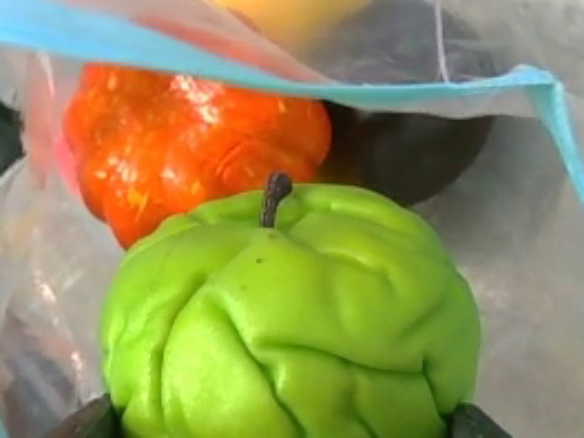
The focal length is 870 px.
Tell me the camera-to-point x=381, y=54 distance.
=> 0.289 m
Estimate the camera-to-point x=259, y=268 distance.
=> 0.135 m
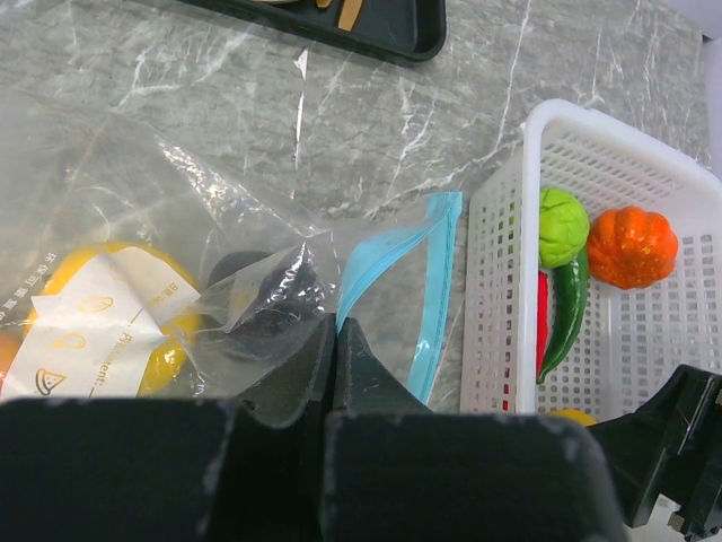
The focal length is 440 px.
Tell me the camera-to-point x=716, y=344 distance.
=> 0.384 m
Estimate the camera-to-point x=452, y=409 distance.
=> 0.358 m
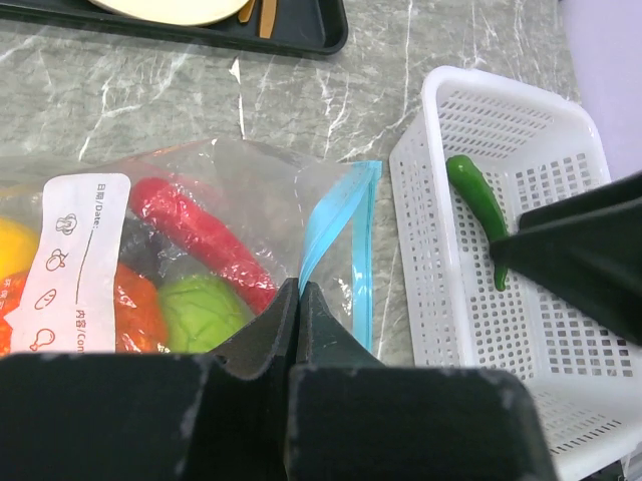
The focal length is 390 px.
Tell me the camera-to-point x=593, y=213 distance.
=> 0.194 m
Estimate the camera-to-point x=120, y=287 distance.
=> 0.215 m
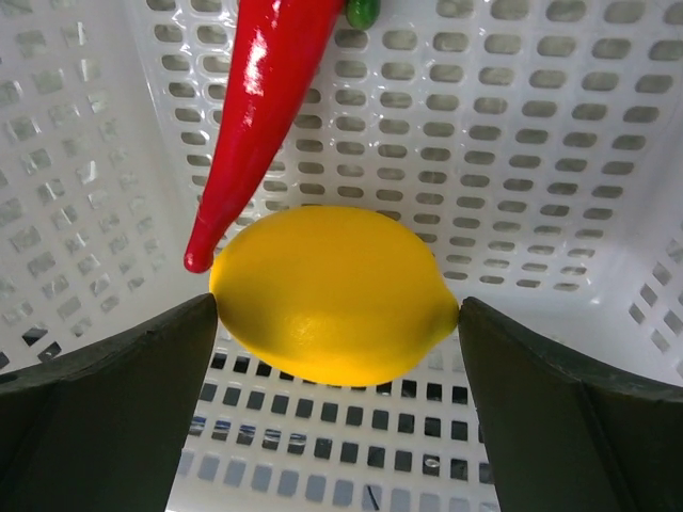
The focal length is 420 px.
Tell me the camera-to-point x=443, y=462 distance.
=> 0.157 m
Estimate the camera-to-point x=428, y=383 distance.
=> 0.179 m
